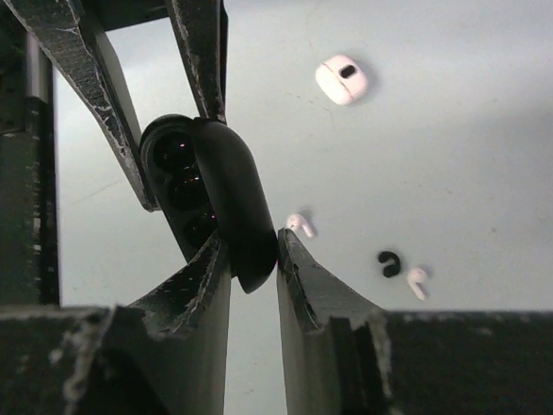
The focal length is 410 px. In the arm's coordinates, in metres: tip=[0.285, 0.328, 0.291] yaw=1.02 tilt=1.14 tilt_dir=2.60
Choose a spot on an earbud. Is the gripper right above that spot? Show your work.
Earbud: pixel (298, 219)
Spot straight below the gripper: (258, 273)
Gap right in the image ≈ 0.040 m
Gap up in the image ≈ 0.055 m
Image right, in the arm's axes = (cos(yaw), sin(yaw)) = (cos(1.02), sin(1.02)) = (0.523, 0.852)
Image up, in the arm's axes = (-sin(yaw), cos(yaw)) = (-0.852, 0.523)
Move = gap right · image right + gap up · image up = 0.040 · (0.523, 0.852) + 0.055 · (-0.852, 0.523) = (-0.026, 0.063) m
Goal = tip + move = (0.285, 0.328) + (-0.026, 0.063) = (0.259, 0.391) m
Length of the move = √((-0.026)² + 0.063²) = 0.068 m
Lined up (within 0.02 m)? 0.068 ≥ 0.02, so no
